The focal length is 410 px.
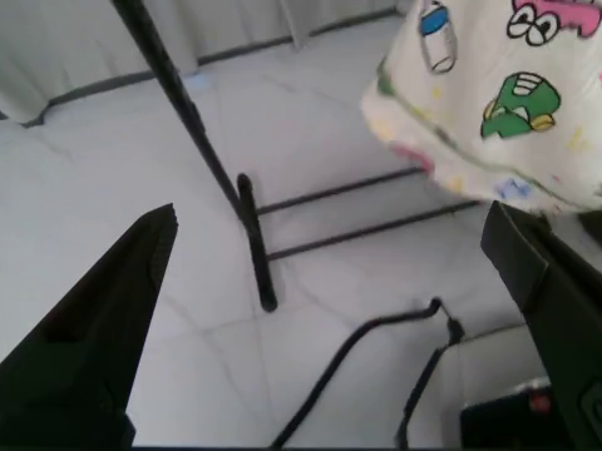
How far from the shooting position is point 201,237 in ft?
3.766

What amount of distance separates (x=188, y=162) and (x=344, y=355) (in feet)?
2.410

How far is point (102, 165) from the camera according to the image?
4.215 feet

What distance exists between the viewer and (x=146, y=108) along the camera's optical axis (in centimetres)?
136.0

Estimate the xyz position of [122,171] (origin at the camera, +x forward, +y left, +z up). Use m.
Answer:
(1.270, 0.561, 0.171)

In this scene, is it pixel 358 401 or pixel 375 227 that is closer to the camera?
pixel 358 401

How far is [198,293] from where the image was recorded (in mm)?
1080

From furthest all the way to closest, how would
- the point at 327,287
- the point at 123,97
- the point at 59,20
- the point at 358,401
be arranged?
the point at 123,97 > the point at 59,20 > the point at 327,287 > the point at 358,401

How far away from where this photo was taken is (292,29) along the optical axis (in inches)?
51.96

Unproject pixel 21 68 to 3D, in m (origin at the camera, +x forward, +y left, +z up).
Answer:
(1.267, 0.880, 0.497)

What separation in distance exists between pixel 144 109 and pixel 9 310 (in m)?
0.729

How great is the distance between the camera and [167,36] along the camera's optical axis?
1262 millimetres

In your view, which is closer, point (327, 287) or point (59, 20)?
point (327, 287)

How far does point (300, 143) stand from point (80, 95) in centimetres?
80.6

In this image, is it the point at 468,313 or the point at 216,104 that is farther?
the point at 216,104

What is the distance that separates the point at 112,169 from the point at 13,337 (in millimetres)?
547

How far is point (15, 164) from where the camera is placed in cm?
131.7

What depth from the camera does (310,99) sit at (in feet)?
4.278

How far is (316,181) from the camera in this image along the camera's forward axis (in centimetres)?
118.0

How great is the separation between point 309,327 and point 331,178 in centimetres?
42.9

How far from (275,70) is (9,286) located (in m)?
1.041

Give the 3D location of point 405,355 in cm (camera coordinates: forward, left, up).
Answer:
(96.0, -24.6, -30.6)

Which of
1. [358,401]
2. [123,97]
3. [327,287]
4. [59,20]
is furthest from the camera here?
[123,97]
